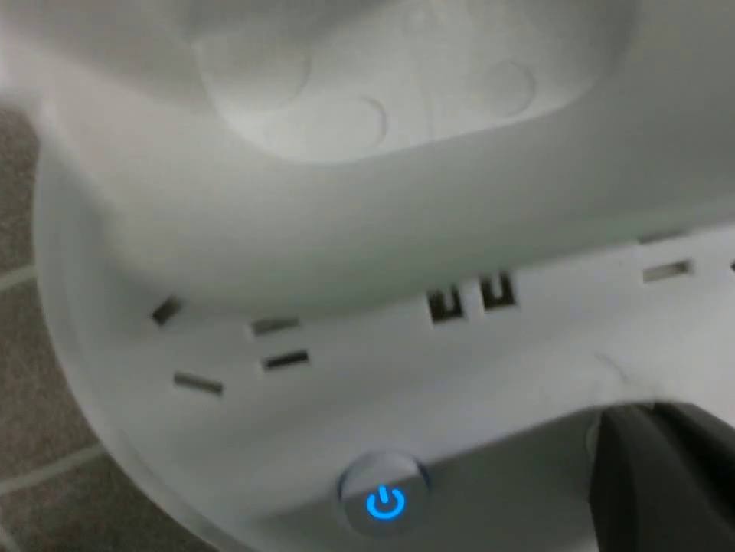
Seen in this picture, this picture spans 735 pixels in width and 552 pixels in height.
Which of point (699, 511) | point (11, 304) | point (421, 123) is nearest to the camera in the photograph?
point (699, 511)

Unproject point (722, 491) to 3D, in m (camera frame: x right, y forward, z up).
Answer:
(0.048, 0.091, -0.029)

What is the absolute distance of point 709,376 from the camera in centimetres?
12.0

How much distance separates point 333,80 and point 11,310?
0.270 feet

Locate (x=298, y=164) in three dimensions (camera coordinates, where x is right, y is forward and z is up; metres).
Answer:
(-0.011, 0.107, 0.017)

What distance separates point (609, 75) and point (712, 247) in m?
0.034

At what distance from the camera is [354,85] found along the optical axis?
108mm

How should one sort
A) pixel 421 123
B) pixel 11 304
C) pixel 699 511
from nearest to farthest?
pixel 699 511, pixel 421 123, pixel 11 304

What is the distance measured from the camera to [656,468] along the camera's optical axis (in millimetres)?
95

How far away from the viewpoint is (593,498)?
11.6cm

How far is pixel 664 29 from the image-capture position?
0.097 metres

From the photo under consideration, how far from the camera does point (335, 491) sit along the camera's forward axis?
12.1cm

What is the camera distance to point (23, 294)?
0.140m

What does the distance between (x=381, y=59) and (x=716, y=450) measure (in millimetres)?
75

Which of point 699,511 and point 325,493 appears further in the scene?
point 325,493

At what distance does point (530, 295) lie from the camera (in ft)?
0.372

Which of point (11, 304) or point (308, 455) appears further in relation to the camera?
point (11, 304)

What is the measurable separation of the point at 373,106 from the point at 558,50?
0.099 ft

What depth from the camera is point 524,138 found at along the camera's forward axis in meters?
0.104

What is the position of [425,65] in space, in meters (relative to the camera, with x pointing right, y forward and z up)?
(0.009, 0.108, 0.033)

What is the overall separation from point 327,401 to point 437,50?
2.34 inches

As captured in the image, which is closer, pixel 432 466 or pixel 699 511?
pixel 699 511
